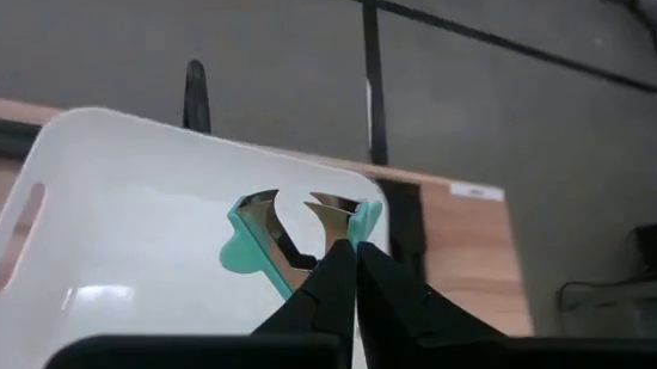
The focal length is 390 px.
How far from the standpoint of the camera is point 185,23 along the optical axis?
4.491 feet

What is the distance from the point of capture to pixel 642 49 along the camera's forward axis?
265.7 centimetres

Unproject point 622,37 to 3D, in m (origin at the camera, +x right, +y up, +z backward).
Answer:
(1.952, 0.974, -2.615)

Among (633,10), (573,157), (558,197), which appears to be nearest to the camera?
(558,197)

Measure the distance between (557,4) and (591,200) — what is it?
4.572 ft

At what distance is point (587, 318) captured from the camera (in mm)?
1512

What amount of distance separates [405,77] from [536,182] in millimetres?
745

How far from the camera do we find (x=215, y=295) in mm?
259

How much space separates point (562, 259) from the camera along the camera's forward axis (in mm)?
1593

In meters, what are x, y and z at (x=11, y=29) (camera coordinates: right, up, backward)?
(-0.951, 0.465, -1.133)

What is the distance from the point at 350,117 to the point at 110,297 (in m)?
1.293

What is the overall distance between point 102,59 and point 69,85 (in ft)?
0.440

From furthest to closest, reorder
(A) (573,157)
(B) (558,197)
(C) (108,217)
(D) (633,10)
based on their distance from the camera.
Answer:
1. (D) (633,10)
2. (A) (573,157)
3. (B) (558,197)
4. (C) (108,217)

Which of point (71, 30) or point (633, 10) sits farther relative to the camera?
point (633, 10)

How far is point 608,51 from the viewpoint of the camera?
2.467 m

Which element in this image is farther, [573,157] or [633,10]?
[633,10]

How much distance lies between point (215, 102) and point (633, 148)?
2199 mm

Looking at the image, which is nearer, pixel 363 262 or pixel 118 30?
pixel 363 262

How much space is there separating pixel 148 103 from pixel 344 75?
0.737m

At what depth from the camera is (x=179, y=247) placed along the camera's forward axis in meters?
0.264

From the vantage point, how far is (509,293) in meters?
0.360

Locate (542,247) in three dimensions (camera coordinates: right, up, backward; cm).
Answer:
(86.8, -25.7, -158.1)

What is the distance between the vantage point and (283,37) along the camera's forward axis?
4.951 ft
